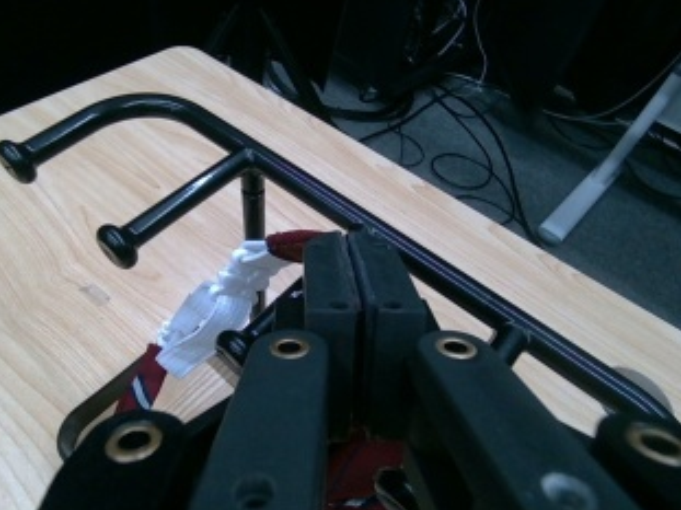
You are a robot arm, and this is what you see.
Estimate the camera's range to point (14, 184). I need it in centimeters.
36.8cm
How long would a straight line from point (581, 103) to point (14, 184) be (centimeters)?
190.9cm
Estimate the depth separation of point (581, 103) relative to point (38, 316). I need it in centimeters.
151.1cm
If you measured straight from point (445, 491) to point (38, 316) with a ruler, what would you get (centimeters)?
31.6cm
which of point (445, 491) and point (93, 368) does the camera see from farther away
point (93, 368)
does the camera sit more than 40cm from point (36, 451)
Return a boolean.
false
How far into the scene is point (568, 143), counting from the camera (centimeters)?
170.5cm
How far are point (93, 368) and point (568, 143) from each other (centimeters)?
176.3cm
